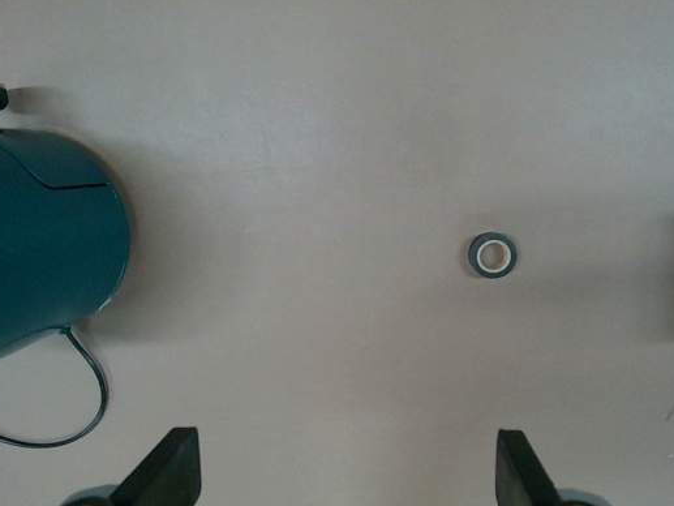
### Estimate the straight-line distance from the gripper tips to the big dark teal round container at 24,254. In meters, please.
about 0.400 m

